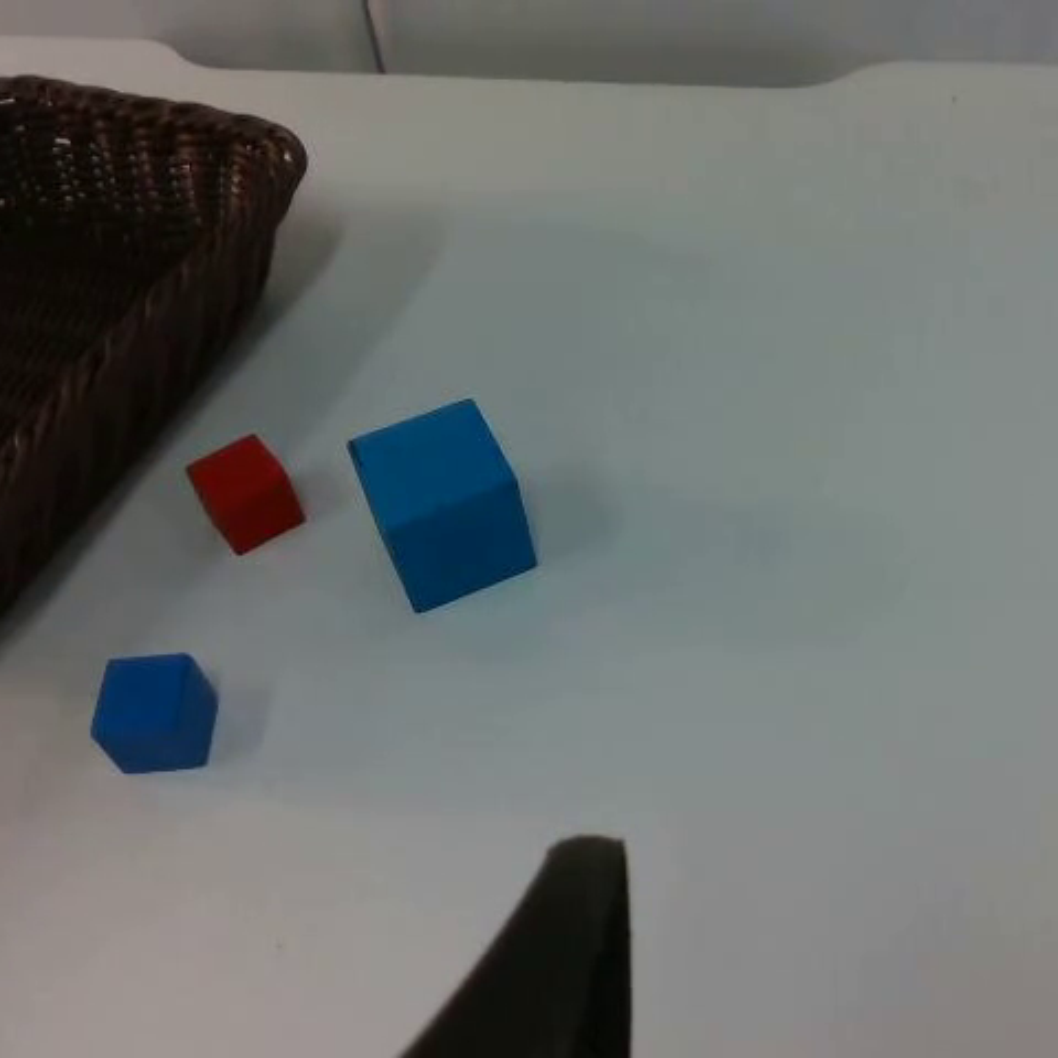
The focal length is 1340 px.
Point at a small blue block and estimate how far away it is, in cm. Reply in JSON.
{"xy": [155, 708], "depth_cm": 44.2}
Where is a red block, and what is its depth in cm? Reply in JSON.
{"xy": [243, 488], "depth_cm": 50.6}
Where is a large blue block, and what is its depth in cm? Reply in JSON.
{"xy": [437, 501], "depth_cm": 46.6}
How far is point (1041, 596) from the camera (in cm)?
48.6
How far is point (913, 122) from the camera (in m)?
0.688
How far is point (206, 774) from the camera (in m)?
0.456
